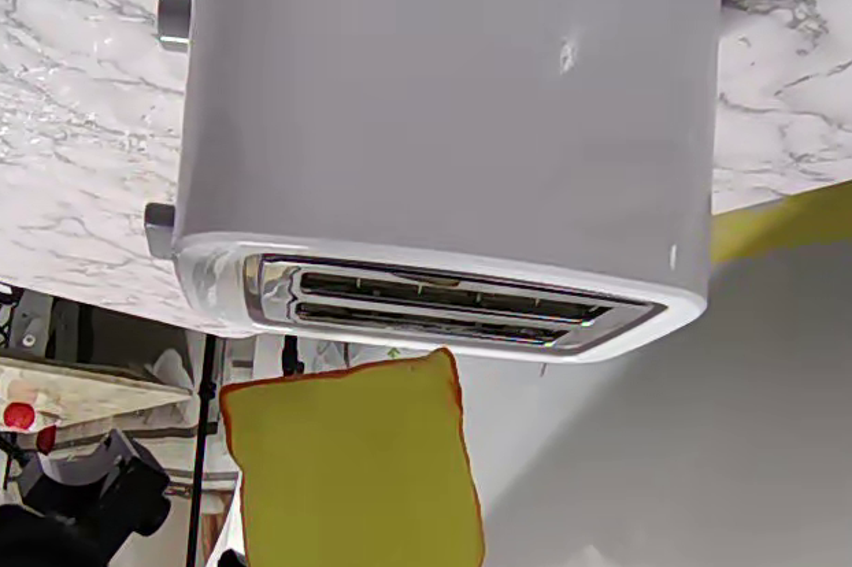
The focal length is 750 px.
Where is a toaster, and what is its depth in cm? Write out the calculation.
Pixel: (443, 119)
Edges: (186, 85), (713, 141)
Size in the image = √((713 - 186)² + (141 - 85)²) = 530 px
Physical size ≈ 20.9 cm
Distance from the camera = focal length · physical size / size in the image = 750 · 20.9 / 530 = 29.6 cm
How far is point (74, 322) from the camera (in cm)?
171.0
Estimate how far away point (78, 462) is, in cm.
27.9
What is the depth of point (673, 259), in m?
0.286
